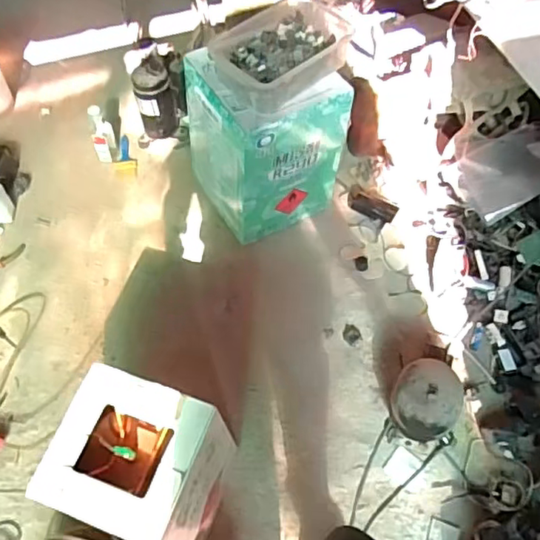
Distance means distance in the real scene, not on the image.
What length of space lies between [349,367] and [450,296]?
1.098 feet

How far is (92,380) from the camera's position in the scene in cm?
103.6

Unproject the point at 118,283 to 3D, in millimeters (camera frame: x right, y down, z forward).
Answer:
(-424, 38, 1622)

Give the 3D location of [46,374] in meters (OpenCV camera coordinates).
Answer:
(-0.576, 0.270, 1.496)

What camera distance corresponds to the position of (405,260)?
1631mm

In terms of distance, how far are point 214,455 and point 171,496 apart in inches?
7.02

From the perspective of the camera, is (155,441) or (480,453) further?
(480,453)

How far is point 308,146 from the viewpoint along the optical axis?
1.453 m

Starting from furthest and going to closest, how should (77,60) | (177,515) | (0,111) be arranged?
(77,60) > (0,111) > (177,515)

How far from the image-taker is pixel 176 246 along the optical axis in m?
1.672

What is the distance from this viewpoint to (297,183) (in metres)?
1.532

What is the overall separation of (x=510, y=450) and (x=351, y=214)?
75.0 centimetres

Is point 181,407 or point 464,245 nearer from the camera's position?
point 181,407

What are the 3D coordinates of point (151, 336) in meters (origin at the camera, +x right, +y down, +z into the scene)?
(-0.316, 0.178, 1.541)

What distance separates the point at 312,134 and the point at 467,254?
20.88 inches

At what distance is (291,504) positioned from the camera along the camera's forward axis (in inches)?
52.02

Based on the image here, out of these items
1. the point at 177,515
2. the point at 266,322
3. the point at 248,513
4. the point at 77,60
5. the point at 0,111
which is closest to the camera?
the point at 177,515

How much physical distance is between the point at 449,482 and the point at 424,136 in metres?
0.935

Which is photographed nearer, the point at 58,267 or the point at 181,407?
the point at 181,407

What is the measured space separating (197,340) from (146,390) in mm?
486

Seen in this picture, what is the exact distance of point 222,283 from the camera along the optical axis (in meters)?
1.613

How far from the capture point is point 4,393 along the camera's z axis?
146.2 cm

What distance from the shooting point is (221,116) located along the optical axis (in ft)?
4.419
